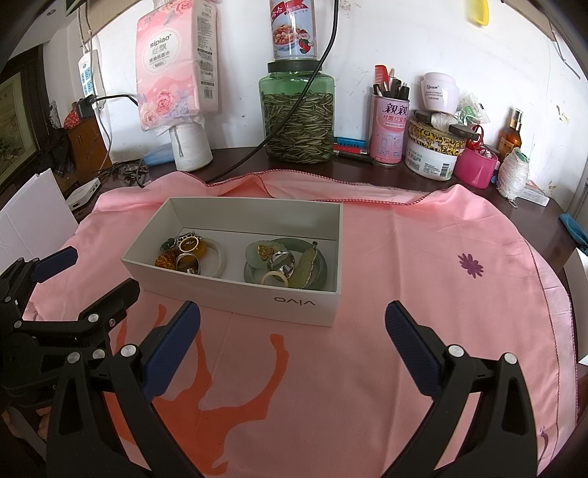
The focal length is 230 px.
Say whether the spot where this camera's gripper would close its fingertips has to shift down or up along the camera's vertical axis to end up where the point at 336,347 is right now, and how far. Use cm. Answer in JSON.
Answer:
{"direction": "down", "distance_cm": 4.1}

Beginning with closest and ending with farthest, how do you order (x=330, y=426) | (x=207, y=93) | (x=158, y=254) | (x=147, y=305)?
(x=330, y=426) → (x=147, y=305) → (x=158, y=254) → (x=207, y=93)

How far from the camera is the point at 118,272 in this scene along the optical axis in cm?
20.5

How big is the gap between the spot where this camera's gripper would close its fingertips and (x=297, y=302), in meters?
0.016

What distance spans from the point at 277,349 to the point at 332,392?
51 mm

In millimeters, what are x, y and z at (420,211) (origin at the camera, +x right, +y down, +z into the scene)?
(161, -36, 248)

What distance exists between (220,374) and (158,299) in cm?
9.7

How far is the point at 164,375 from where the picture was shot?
0.062m

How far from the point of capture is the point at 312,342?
153mm

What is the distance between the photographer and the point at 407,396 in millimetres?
113

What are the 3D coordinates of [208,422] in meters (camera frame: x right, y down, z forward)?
(-0.057, 0.124, 0.108)

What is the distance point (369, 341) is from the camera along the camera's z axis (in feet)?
0.486

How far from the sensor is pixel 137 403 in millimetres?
39

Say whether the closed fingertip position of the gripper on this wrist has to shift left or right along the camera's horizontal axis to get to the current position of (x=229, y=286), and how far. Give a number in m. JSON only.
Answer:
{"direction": "left", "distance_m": 0.043}

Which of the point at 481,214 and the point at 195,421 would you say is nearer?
the point at 195,421

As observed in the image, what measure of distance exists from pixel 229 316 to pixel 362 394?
11.7 centimetres

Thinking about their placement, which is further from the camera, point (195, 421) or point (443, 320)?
point (443, 320)

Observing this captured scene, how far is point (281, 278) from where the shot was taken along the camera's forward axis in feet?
0.590

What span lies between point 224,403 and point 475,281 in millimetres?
248

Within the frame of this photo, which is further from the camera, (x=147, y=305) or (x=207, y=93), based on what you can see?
(x=207, y=93)

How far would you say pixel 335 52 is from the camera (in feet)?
0.920

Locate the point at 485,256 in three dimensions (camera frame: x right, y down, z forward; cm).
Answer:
(22.4, 1.9, 18.9)

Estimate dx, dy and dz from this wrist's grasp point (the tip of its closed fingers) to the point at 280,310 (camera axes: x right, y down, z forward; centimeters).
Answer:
(-0.9, 1.3, 2.6)

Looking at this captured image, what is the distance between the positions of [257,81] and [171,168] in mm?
245

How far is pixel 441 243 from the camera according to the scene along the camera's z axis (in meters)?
0.209

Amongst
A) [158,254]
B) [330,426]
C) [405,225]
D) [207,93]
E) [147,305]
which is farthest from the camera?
[207,93]

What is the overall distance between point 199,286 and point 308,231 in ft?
0.381
